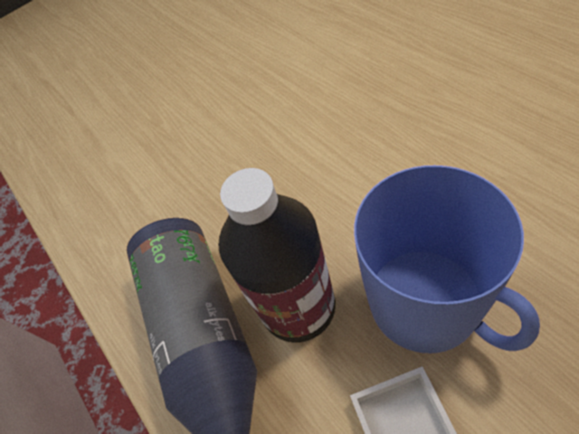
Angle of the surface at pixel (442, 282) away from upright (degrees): 90 degrees
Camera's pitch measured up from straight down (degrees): 35 degrees
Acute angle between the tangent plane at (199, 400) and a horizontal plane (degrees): 29 degrees
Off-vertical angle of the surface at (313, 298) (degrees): 0 degrees
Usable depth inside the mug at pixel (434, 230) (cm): 11.0 cm
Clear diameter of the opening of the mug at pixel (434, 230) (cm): 9.6 cm
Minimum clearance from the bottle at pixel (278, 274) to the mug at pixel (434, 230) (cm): 2.3 cm
